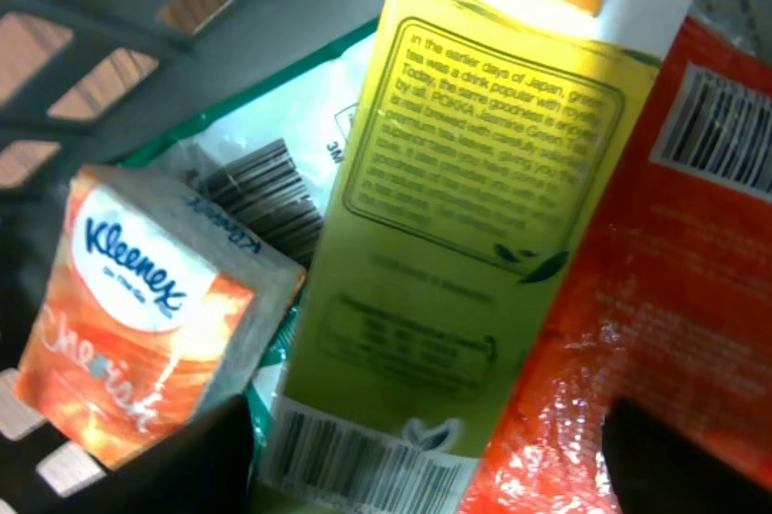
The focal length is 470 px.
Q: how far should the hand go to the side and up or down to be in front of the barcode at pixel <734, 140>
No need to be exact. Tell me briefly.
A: About 6 cm right and 5 cm up.
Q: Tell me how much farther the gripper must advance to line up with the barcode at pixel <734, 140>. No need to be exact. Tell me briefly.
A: 2 cm from the fingertips.
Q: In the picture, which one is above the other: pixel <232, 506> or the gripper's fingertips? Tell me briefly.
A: The gripper's fingertips appear above pixel <232, 506> in the picture.
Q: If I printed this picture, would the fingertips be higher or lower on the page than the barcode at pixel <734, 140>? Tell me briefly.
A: The fingertips are lower in the picture.
